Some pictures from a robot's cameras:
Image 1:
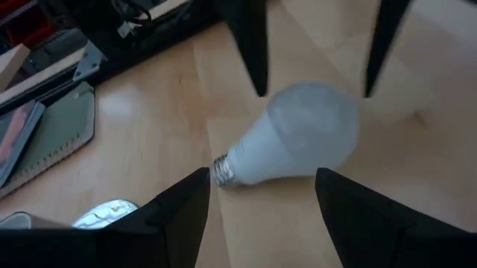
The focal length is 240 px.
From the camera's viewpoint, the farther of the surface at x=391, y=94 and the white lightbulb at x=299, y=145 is the surface at x=391, y=94.
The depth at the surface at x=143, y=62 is 362 millimetres.
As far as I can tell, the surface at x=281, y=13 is 295 millimetres from the camera.
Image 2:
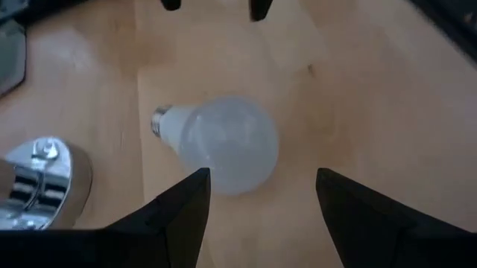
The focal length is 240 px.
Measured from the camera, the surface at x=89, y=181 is 207 millimetres away.
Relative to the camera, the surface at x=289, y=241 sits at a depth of 155 millimetres.
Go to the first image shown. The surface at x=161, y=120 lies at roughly 272 millimetres from the camera.
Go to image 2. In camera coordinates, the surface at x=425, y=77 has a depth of 184 millimetres.
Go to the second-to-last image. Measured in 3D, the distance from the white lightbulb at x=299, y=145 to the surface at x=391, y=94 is 96 millimetres.
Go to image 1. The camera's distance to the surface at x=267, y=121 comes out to 156 millimetres.
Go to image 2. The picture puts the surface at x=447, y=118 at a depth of 166 millimetres.
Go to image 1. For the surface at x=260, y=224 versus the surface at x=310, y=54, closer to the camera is the surface at x=260, y=224.
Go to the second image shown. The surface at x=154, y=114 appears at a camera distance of 227 millimetres.
